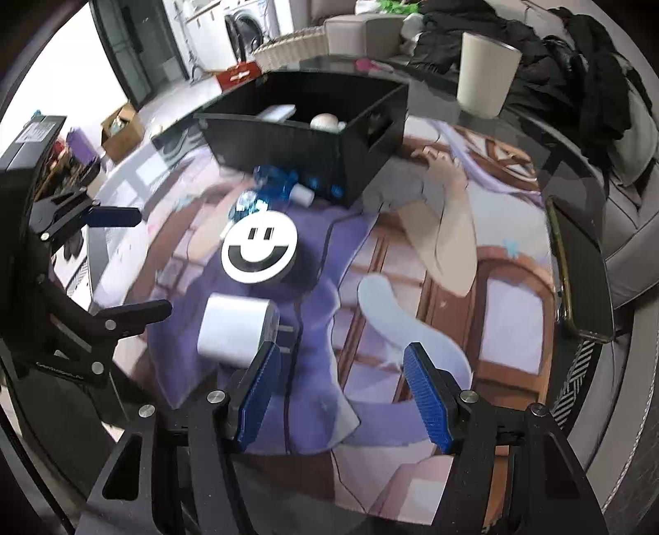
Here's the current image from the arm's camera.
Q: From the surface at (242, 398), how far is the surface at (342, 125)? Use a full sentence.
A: The 3D distance between the surface at (242, 398) and the surface at (342, 125) comes to 25.0 cm.
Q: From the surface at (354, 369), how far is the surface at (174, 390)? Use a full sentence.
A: The 3D distance between the surface at (354, 369) and the surface at (174, 390) comes to 13.8 cm.
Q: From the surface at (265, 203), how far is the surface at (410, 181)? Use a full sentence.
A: The 3D distance between the surface at (265, 203) and the surface at (410, 181) comes to 13.0 cm.
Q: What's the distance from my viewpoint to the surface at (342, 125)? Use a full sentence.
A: In camera coordinates, the surface at (342, 125) has a depth of 22.0 cm.
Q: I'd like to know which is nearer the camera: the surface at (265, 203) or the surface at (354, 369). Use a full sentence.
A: Of the surface at (265, 203) and the surface at (354, 369), the shallower in depth is the surface at (354, 369).
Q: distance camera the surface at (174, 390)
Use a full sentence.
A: The surface at (174, 390) appears at a camera distance of 14.9 cm.
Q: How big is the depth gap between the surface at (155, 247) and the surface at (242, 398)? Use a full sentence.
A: From the camera, the surface at (155, 247) is more distant than the surface at (242, 398) by 13.2 cm.
